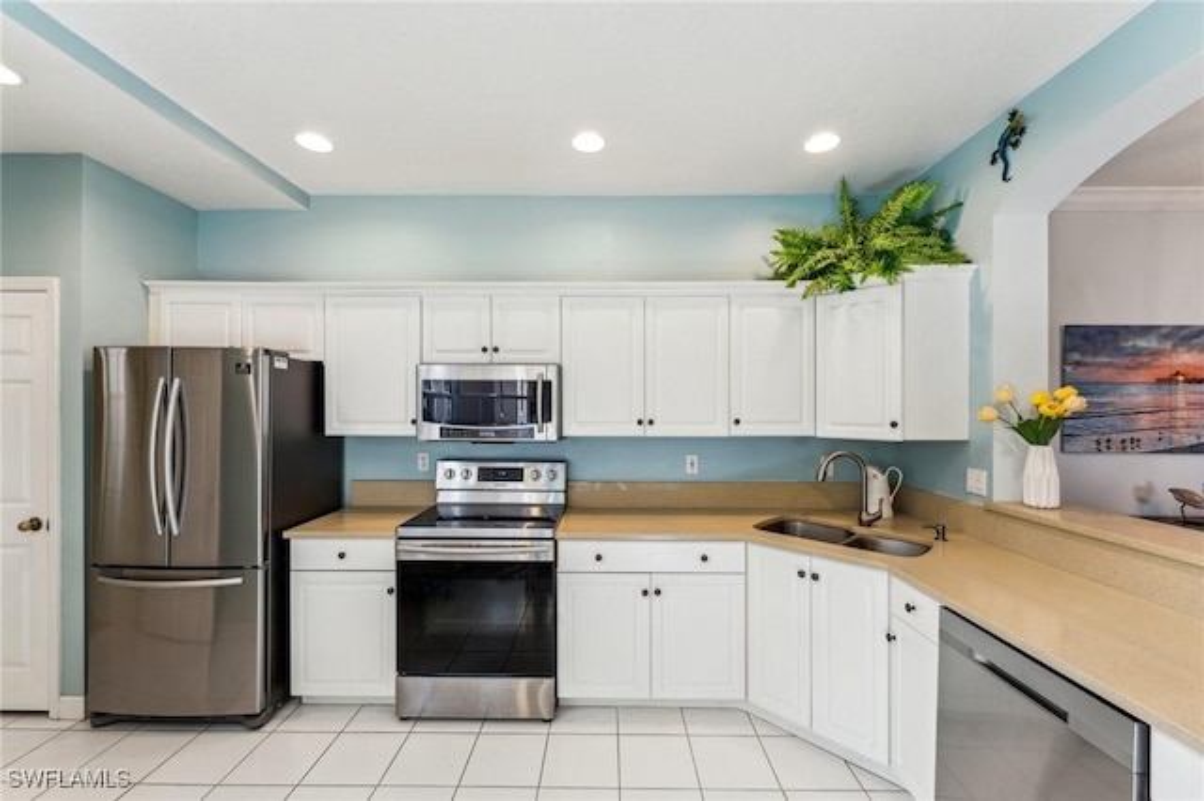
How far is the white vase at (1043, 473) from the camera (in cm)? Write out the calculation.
Endpoints: (1041, 445), (1041, 508)
Physical span ≈ 25.9 cm
Apparent span = 508 - 445 = 63 px
Focal length ≈ 580 px
Depth = focal length · physical span / apparent span = 580 · 25.9 / 63 = 238.4 cm
